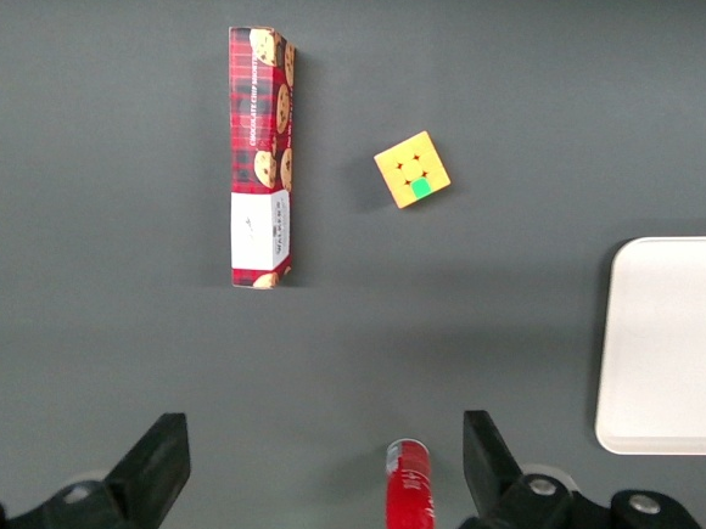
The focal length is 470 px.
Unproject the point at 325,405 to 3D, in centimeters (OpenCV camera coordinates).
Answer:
(-3.3, 17.1, 57.3)

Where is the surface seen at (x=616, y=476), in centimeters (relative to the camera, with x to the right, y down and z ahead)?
(32.6, 26.2, 57.9)

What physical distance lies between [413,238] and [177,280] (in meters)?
0.275

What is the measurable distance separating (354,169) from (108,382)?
0.394 meters

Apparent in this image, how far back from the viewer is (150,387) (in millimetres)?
576

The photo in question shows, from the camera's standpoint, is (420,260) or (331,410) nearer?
(420,260)

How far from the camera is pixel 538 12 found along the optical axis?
0.473 meters

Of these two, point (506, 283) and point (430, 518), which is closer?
point (430, 518)

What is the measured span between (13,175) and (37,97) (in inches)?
3.58

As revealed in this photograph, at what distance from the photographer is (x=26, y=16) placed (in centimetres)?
49.2

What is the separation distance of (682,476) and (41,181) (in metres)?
0.833

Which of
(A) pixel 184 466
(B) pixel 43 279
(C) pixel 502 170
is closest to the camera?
(A) pixel 184 466

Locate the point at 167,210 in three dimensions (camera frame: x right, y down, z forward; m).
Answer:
(-0.208, -0.060, 0.530)

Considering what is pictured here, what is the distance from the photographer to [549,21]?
1.555 ft

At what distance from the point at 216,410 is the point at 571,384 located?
1.408 ft

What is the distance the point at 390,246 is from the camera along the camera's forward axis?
530 millimetres

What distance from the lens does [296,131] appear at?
50.8 centimetres

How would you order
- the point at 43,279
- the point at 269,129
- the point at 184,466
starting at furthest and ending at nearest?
the point at 43,279, the point at 269,129, the point at 184,466

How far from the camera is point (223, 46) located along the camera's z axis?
49.2 centimetres

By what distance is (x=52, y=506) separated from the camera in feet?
0.337

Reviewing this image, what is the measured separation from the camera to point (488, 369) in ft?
1.824

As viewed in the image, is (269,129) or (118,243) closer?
(269,129)

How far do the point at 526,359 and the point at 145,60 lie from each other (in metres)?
0.539
